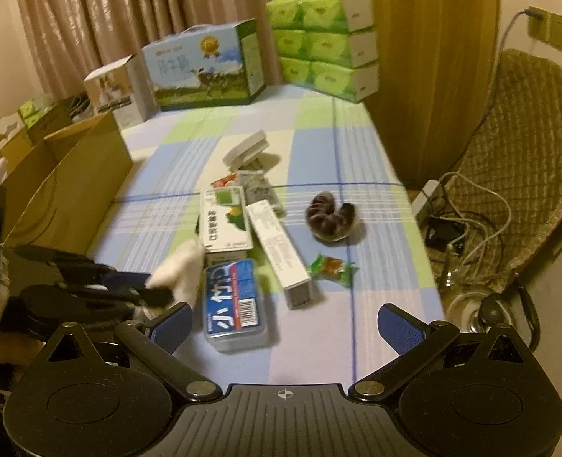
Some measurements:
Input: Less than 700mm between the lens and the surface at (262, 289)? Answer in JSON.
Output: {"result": true}
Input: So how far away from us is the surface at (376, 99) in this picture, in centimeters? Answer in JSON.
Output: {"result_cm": 72.7}
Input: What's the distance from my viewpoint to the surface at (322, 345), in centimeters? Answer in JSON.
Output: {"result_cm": 24.8}
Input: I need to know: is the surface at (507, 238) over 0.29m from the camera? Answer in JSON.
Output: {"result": true}
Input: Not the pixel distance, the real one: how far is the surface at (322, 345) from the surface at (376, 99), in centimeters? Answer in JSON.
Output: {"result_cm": 71.3}
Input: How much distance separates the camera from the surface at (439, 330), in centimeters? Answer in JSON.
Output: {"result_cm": 7.9}
